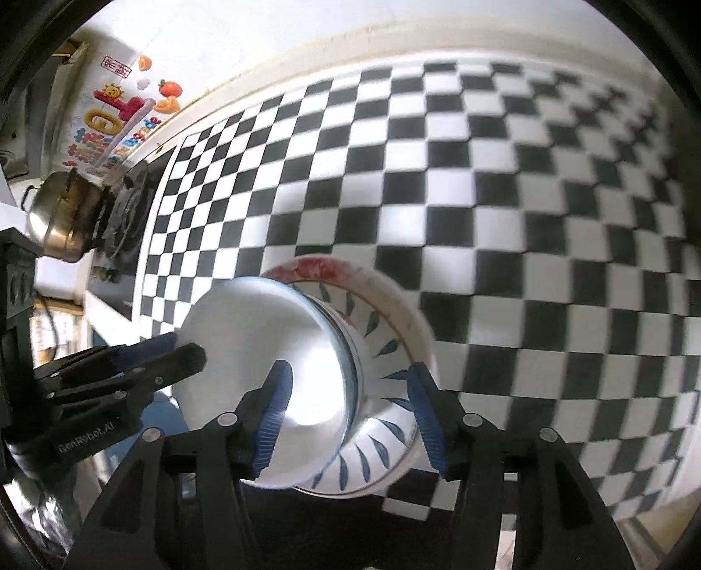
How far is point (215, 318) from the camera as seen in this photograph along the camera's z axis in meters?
0.146

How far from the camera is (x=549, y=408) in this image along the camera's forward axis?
159 mm

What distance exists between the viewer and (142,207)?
1.333ft

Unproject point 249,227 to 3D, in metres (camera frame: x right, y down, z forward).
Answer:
(-0.120, -0.085, 0.306)

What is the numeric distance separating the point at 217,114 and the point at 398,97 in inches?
14.98

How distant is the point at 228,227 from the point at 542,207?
0.357 metres

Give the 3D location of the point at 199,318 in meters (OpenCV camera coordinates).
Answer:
(-0.089, 0.013, 0.143)

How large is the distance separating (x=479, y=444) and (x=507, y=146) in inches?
10.24

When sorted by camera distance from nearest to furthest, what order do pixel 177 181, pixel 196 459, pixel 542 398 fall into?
pixel 196 459 → pixel 542 398 → pixel 177 181

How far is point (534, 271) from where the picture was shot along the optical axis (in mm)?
182

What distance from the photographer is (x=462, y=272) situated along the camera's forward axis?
0.206 metres

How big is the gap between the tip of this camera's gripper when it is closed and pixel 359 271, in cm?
8.7

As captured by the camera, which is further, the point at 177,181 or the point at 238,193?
the point at 177,181

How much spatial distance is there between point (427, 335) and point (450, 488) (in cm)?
14.9

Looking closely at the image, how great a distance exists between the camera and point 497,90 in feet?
0.669

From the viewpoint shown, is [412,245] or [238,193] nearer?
[412,245]

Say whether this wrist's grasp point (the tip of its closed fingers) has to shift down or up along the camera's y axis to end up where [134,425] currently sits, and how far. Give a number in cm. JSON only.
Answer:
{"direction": "down", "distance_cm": 1.9}

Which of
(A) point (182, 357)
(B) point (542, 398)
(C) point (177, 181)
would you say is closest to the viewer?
(A) point (182, 357)

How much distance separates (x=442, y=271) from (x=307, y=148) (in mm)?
217

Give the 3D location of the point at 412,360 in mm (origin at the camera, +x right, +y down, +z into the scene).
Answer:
(41, 41, 168)

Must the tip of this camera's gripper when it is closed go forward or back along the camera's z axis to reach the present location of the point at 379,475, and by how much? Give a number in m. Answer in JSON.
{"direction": "forward", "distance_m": 0.037}

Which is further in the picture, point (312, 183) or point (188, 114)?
point (188, 114)

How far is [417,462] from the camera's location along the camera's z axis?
0.646ft

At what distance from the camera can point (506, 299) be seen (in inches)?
7.43

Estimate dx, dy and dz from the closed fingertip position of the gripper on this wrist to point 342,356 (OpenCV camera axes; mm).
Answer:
(-4, -10, -10)

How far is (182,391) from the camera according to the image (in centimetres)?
13.7

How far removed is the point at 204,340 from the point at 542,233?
26.7cm
